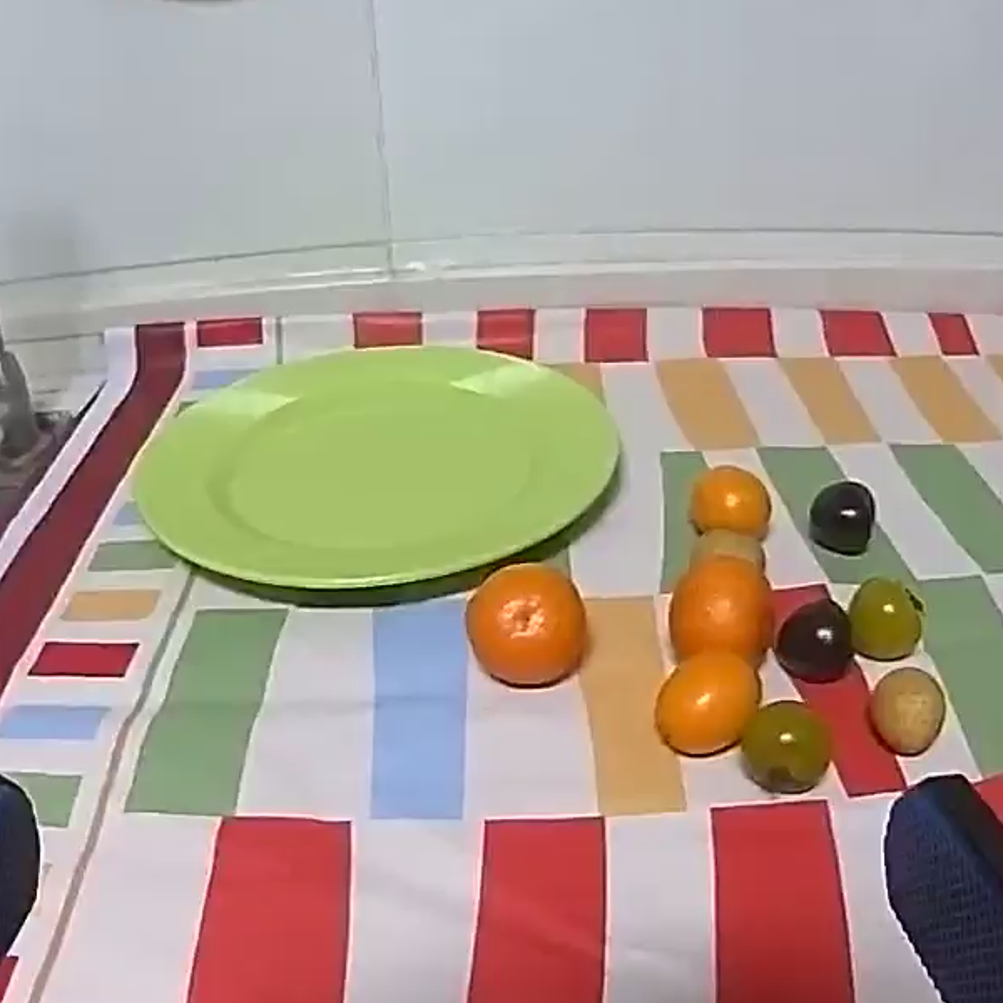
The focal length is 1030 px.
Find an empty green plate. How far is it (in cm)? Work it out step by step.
Pixel: (378, 465)
Edges: (132, 481), (619, 460)
Span in pixels = √((619 − 132)² + (481 − 460)²) = 487 px
Physical span ≈ 21.8 cm
Distance from the camera = focal length × physical span / span in pixels = 1030 × 21.8 / 487 = 46.1 cm
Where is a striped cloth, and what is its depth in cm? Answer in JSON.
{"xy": [522, 960], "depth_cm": 24.9}
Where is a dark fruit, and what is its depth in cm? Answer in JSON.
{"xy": [843, 515], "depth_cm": 39.1}
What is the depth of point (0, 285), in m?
0.61
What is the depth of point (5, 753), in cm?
32.1
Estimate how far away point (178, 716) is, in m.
0.34
